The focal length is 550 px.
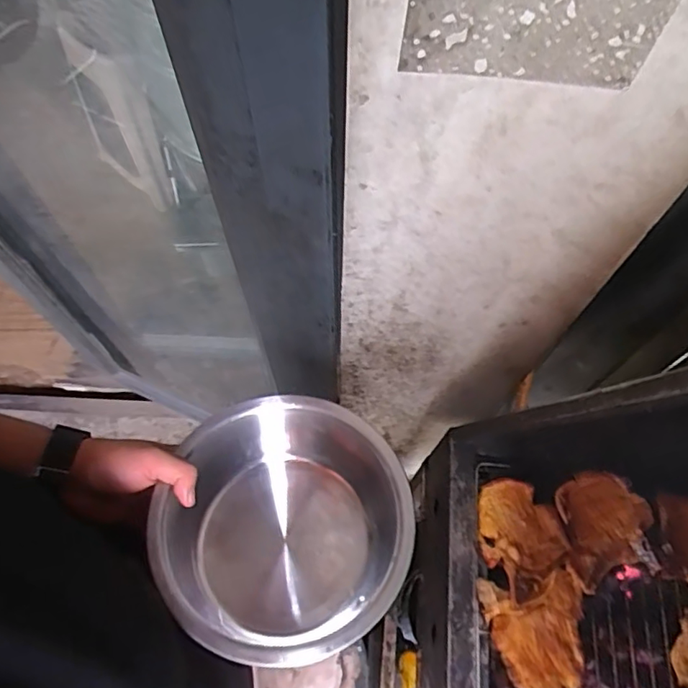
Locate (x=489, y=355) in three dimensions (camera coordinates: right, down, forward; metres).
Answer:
(0.169, 0.013, 0.640)

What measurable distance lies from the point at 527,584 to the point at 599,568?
3.22 inches

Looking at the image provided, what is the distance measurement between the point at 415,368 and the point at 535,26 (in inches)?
17.98

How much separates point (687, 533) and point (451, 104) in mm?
581

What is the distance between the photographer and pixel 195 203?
1.830m

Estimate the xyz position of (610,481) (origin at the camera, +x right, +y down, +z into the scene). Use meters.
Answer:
(0.319, 0.164, 0.656)

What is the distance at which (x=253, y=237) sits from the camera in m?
0.496

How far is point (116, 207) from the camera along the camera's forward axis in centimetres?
179.0

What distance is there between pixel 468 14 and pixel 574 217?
0.188 metres

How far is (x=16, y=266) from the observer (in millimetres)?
955

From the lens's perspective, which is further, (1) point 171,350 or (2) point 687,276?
(1) point 171,350

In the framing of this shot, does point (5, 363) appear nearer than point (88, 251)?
Yes

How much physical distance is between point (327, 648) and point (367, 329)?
1.019 feet

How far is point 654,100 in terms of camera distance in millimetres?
314

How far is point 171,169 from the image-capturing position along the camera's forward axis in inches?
80.54

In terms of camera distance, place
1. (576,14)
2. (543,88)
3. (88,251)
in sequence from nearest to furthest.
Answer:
(576,14) → (543,88) → (88,251)

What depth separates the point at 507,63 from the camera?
0.993 ft

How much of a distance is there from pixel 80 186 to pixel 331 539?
5.540 ft

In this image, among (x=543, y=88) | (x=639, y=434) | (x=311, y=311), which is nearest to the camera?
(x=543, y=88)

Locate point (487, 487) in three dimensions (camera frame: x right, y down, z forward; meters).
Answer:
(0.172, 0.172, 0.657)

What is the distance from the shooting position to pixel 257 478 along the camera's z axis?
0.601 m

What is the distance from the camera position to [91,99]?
6.800ft

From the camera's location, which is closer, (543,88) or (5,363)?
(543,88)
